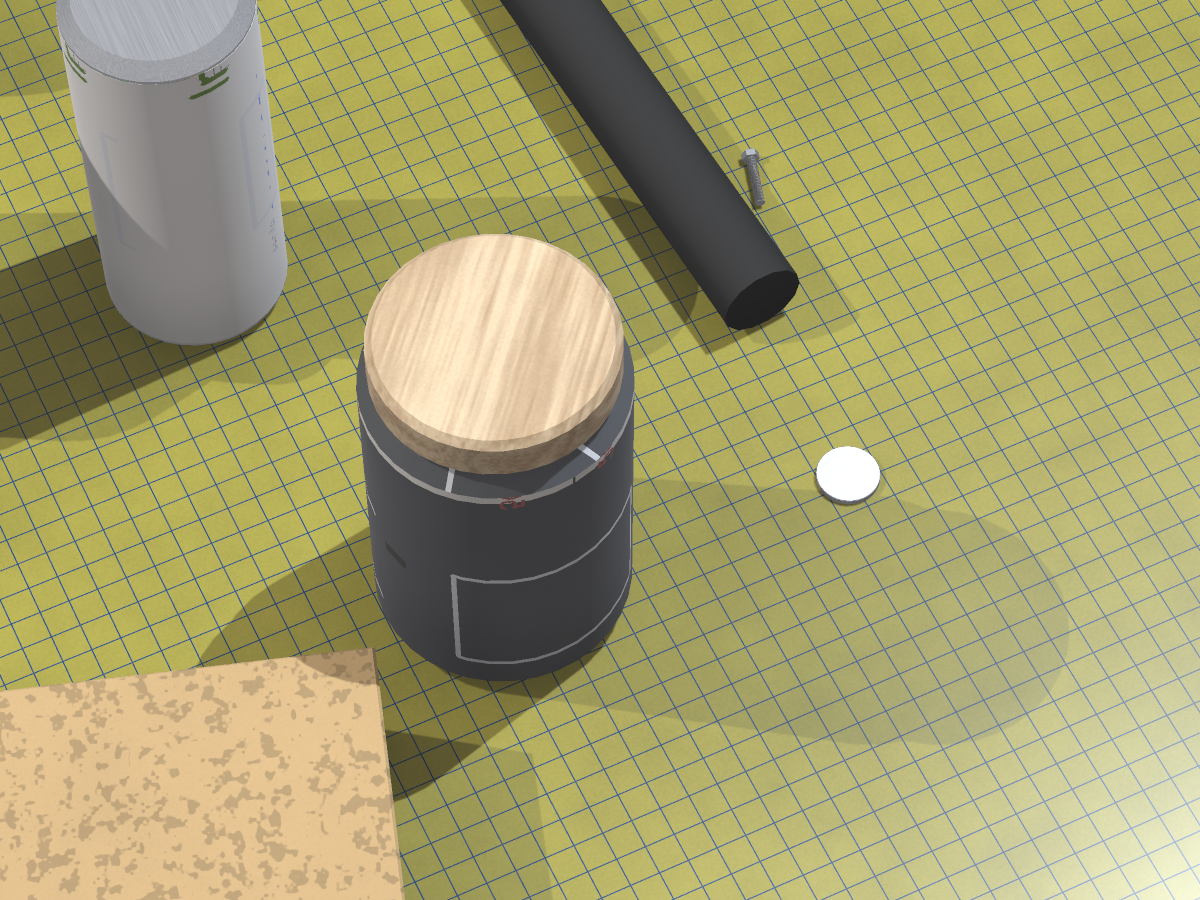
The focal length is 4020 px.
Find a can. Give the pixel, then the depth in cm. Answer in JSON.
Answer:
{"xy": [178, 161], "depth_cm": 108.4}

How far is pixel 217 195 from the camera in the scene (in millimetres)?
1102

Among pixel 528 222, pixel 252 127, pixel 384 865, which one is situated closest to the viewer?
pixel 384 865

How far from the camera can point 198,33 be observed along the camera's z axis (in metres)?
1.06

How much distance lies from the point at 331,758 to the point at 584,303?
135mm

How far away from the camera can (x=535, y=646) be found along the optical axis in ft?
3.56

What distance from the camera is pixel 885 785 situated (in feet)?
3.58

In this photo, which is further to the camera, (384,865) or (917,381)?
(917,381)

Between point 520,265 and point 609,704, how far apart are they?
140 mm

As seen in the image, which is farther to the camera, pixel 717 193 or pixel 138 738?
pixel 717 193

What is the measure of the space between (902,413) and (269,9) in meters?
0.24

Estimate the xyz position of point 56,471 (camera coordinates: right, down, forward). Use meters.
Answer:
(-0.154, 0.006, 1.143)

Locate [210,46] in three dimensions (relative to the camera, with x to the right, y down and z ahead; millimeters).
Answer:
(-102, -106, 1055)

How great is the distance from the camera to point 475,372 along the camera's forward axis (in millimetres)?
1013

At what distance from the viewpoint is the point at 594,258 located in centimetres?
118.1

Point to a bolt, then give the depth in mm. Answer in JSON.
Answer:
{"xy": [754, 176], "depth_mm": 1192}

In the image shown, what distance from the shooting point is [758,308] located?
3.805ft

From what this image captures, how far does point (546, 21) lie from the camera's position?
1199 mm

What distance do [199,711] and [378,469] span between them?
0.262 ft
